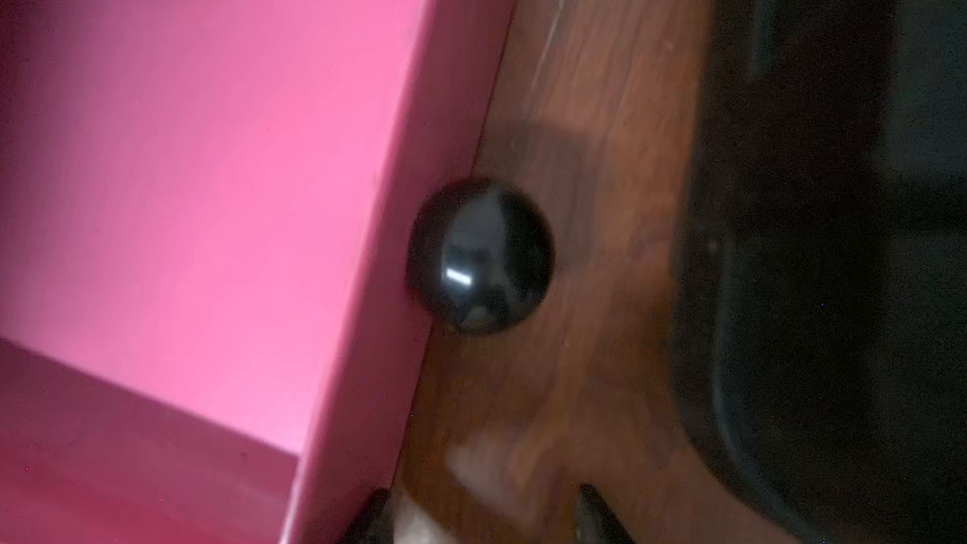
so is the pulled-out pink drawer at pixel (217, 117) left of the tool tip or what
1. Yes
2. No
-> 1
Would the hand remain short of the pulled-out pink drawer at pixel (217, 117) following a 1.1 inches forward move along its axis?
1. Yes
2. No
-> 1
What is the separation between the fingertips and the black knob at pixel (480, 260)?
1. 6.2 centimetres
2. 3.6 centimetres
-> 1
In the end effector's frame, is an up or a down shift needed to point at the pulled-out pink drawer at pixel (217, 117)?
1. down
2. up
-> 2
